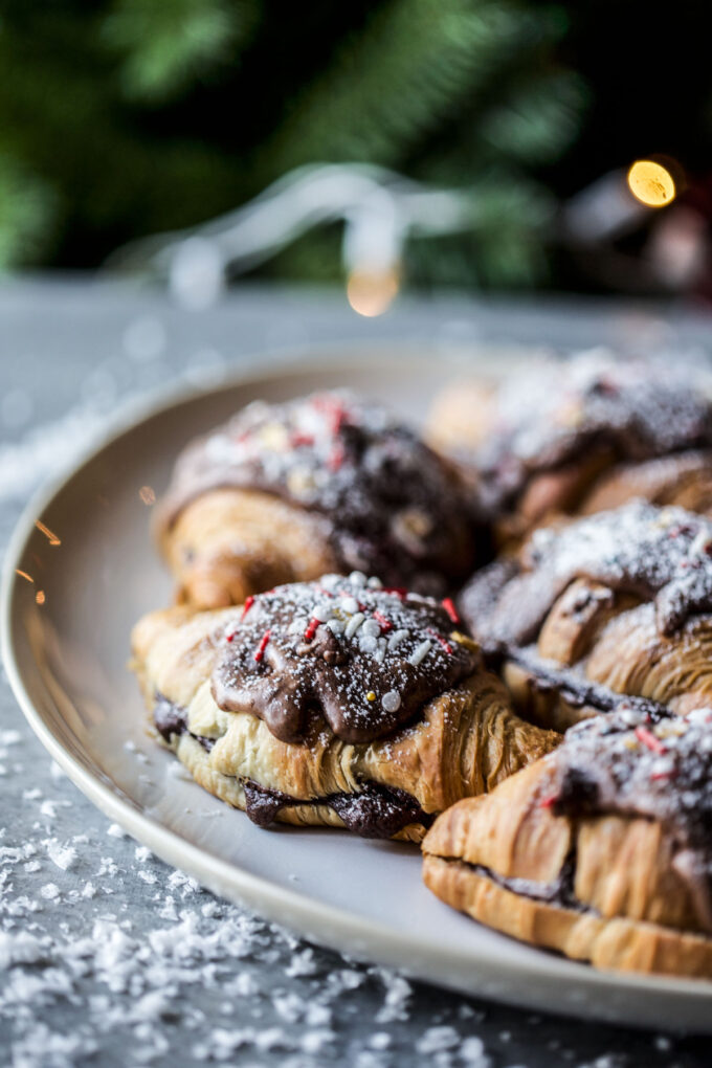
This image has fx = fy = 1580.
Query: depth from camera for the golden brown pastry seen at (331,707)
(Unit: metres) Return JSON.
Result: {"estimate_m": 0.364}
Query: What's your best estimate of how long the golden brown pastry seen at (331,707) is in metres? Return JSON.
Result: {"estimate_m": 0.100}
